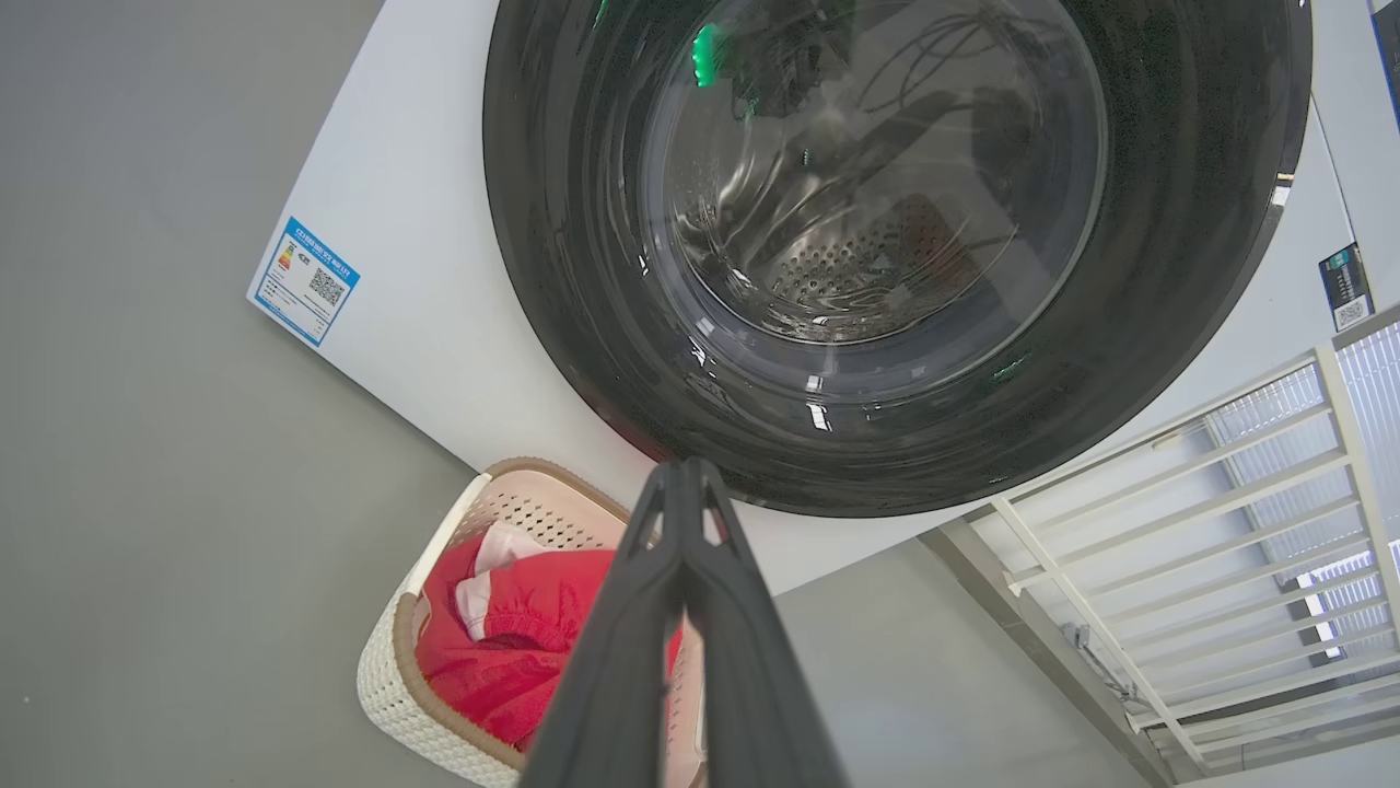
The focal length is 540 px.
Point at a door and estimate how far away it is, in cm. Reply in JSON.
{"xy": [570, 308], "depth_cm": 37.8}
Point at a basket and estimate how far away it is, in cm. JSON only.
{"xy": [398, 685], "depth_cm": 30.7}
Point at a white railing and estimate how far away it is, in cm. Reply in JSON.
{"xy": [1236, 493], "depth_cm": 126.0}
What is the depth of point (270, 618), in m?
0.376
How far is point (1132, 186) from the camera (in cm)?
29.8
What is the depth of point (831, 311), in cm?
40.8
